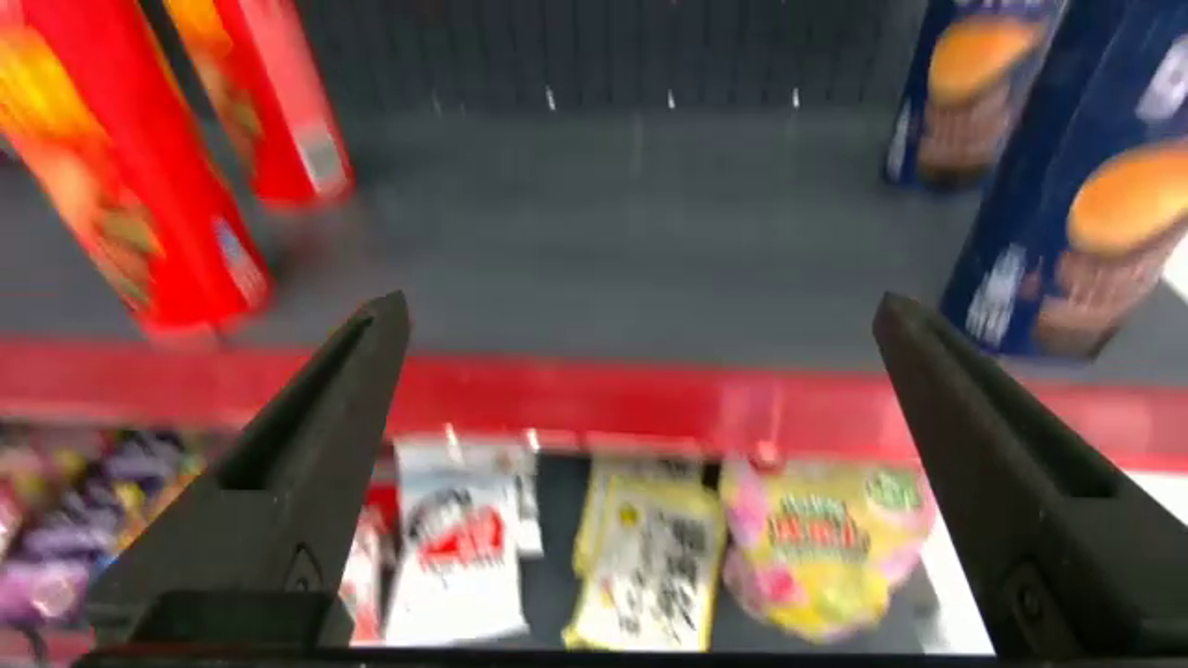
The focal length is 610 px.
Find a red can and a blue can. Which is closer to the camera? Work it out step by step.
Red can: at (242, 34), depth ≈ 33.3 cm
Blue can: at (1083, 216), depth ≈ 21.5 cm
Comparison: 21.5 < 33.3
Closer: blue can
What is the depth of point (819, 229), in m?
0.347
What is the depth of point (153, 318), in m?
0.300
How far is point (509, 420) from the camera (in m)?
0.283
